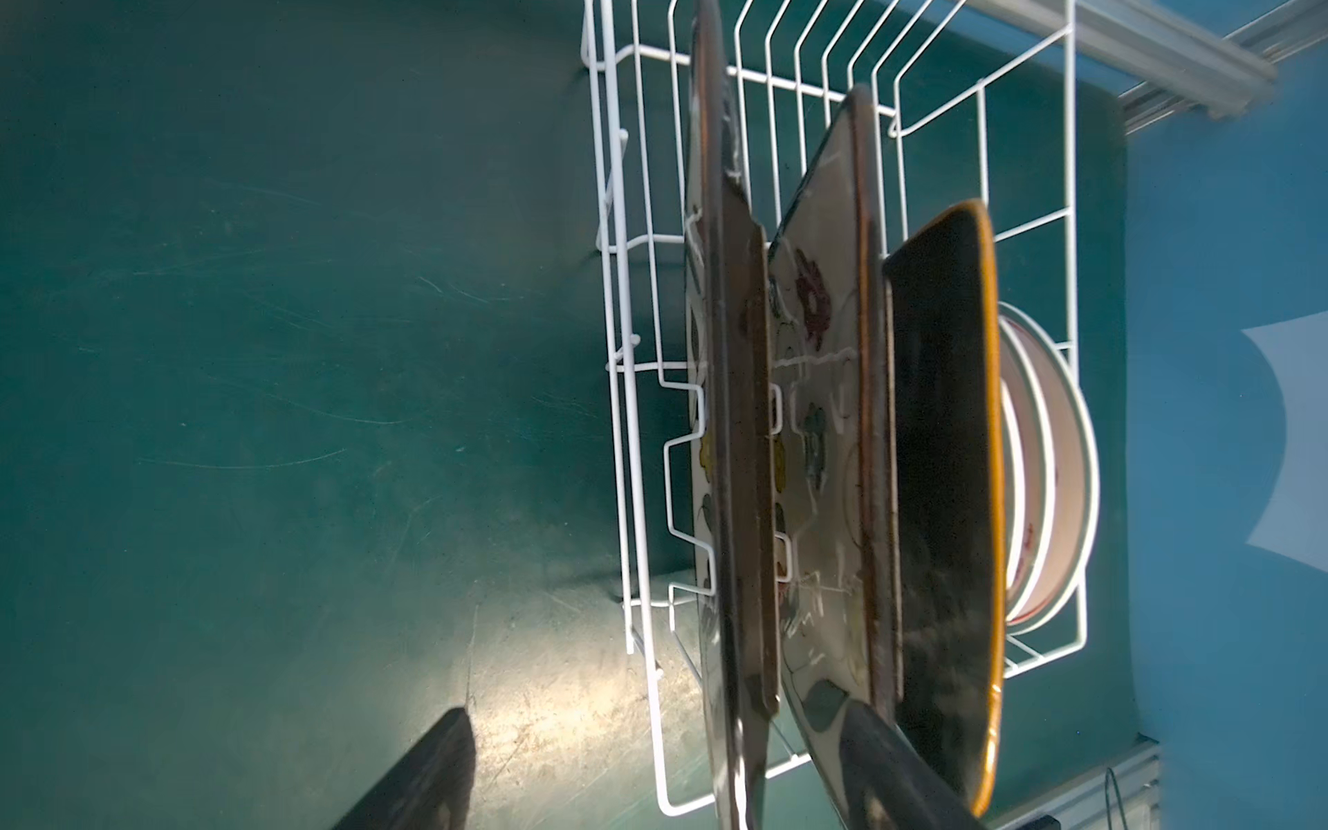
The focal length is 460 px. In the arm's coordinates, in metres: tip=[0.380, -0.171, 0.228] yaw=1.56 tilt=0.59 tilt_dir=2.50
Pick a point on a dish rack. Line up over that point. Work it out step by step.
Dish rack: pixel (620, 344)
Where the gripper would land: (523, 547)
Error right in the image: about 0.063 m
Error up in the image: about 0.125 m
Image right, in the arm's axes = (cos(yaw), sin(yaw)) = (cos(1.56), sin(1.56)) = (0.011, 1.000)
Image up, in the arm's axes = (-sin(yaw), cos(yaw)) = (-1.000, 0.011)
Move = error right * image right + error up * image up = 0.063 * (0.011, 1.000) + 0.125 * (-1.000, 0.011) = (-0.124, 0.064) m
Goal = tip + move = (0.380, -0.171) + (-0.124, 0.064) = (0.256, -0.107) m
Distance to move = sqrt((-0.124)^2 + 0.064^2) = 0.140 m
Lined up before moving (within 0.02 m)? 0.140 >= 0.02, so no
